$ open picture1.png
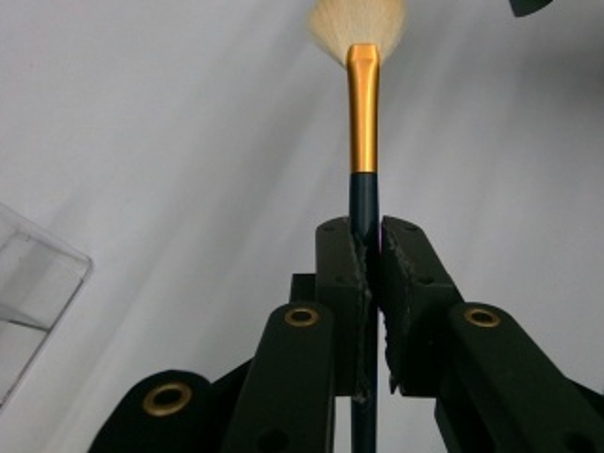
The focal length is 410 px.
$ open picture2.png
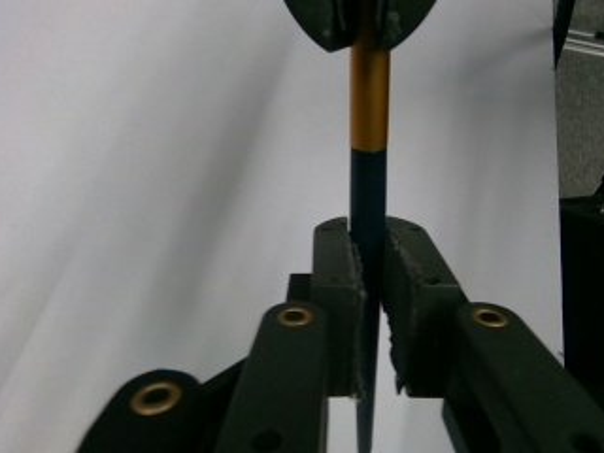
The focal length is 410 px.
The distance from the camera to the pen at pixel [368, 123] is 3 in.
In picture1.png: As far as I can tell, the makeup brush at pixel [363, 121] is 4 in from the camera.
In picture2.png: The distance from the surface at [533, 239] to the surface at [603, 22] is 56 in.
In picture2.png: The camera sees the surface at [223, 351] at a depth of 8 in.
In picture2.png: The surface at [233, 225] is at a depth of 9 in.
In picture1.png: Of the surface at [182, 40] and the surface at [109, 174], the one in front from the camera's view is the surface at [109, 174].
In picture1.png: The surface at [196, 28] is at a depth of 12 in.
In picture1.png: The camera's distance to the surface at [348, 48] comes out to 4 in.
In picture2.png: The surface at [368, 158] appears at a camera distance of 3 in.
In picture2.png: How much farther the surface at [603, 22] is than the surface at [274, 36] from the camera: 36 in.
